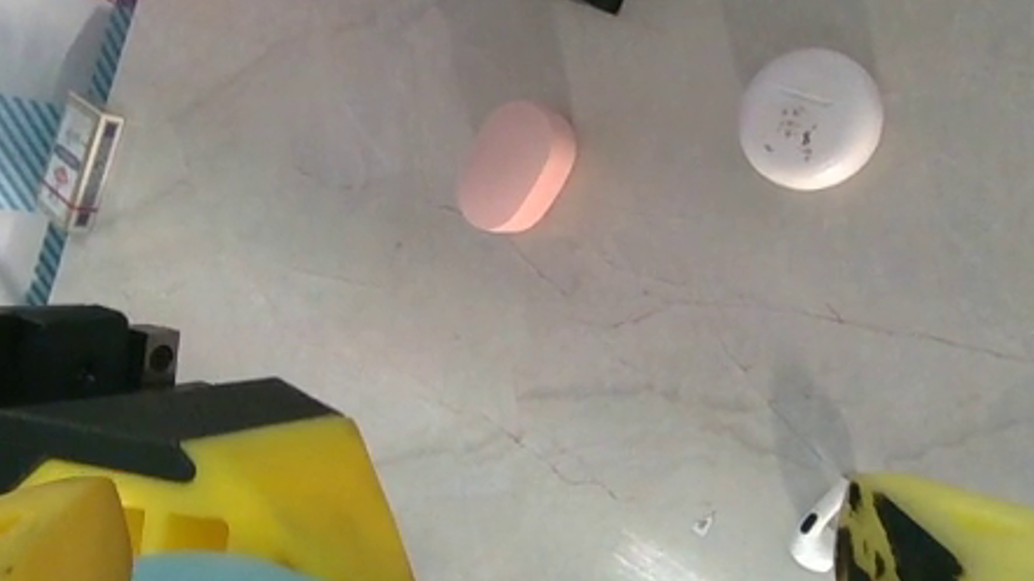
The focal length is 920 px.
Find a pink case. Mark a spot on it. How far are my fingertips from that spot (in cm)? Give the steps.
Where the fingertips would meet: pixel (480, 524), depth ≈ 9.3 cm
Pink case: pixel (517, 166), depth ≈ 38.7 cm
Forward = object depth − fingertip depth = 38.7 − 9.3 = 29.4 cm
Right of the fingertips ≈ 2.0 cm
Down from the fingertips ≈ -4.0 cm
Straight-line distance = √(forward² + right² + down²) = √(29.4² + 2.0² + (-4.0)²) = 29.7 cm
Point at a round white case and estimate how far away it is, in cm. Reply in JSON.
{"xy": [808, 117], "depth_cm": 31.3}
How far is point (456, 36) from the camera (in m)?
0.453
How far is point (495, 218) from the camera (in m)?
0.391
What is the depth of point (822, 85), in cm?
31.3
